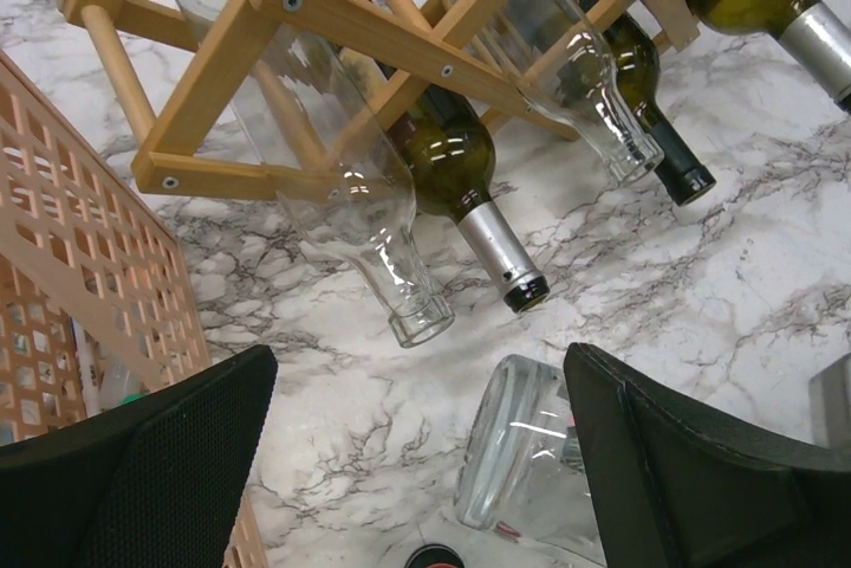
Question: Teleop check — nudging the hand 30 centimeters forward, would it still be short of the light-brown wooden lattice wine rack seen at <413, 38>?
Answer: no

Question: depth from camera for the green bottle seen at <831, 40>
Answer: ~30.5 centimeters

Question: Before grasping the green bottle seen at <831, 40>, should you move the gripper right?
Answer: yes

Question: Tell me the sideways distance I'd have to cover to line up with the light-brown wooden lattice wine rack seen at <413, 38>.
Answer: 0.6 centimeters to the left

